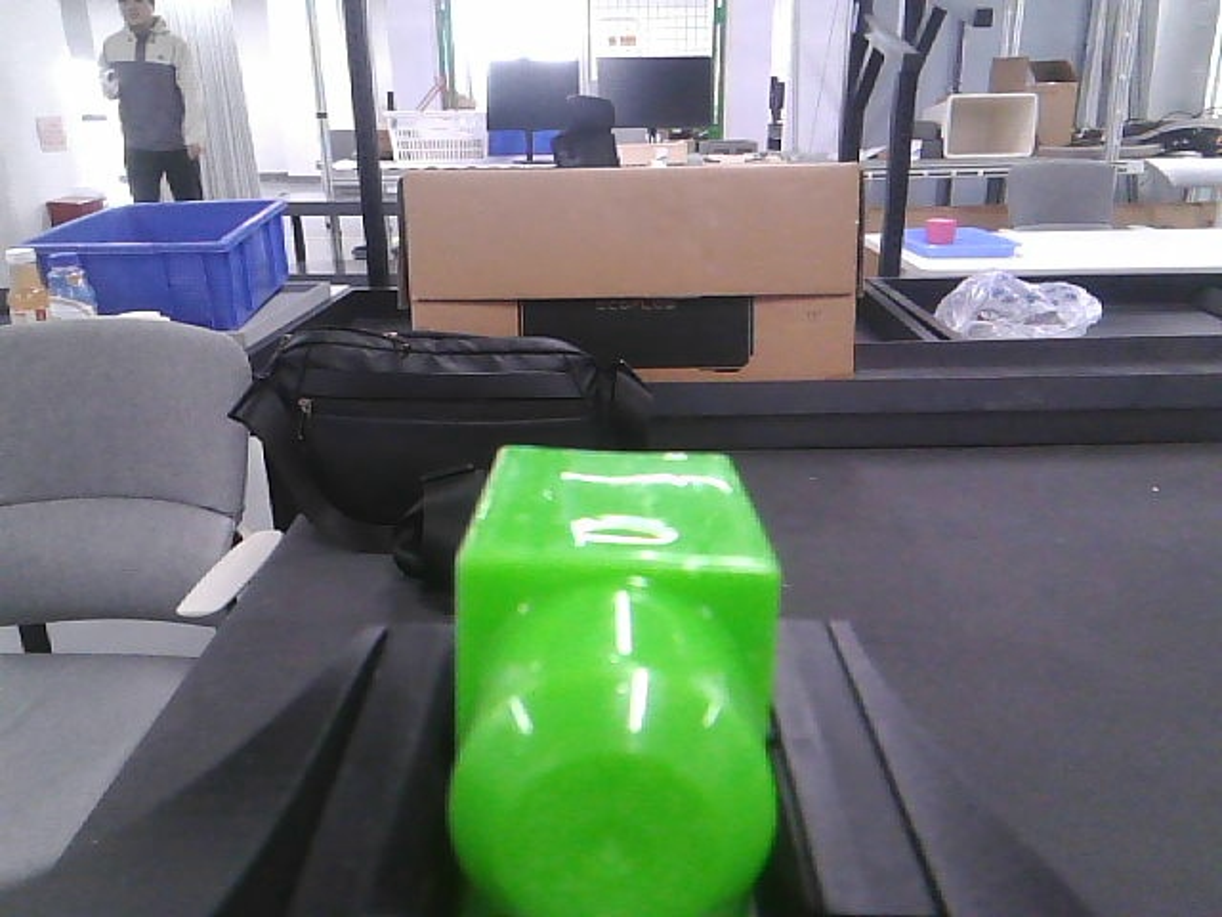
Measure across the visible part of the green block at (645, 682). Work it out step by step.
Physical size ~ 2.9 cm
Edge pixels: (454, 681), (771, 684)
Apparent size = sqrt((771 - 454)**2 + (684 - 681)**2) = 317 px
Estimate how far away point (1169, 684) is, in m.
0.59
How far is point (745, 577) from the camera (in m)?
0.09
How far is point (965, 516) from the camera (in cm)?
81.8
